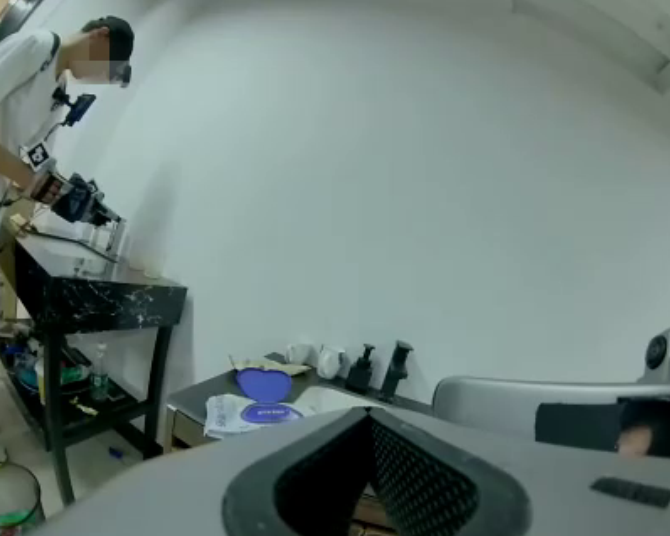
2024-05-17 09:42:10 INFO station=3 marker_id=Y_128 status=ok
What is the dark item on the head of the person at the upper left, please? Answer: A black cap
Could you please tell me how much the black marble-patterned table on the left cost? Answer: I'm sorry, but the photo can't tell me the table's price.
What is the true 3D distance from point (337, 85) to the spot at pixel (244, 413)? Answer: Roughly 1133 millimeters in a straight line.
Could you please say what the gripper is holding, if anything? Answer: The gripper doesn't appear to be holding anything that can be seen in this photo.
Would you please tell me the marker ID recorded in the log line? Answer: The marker ID recorded in the log line is Y_128.
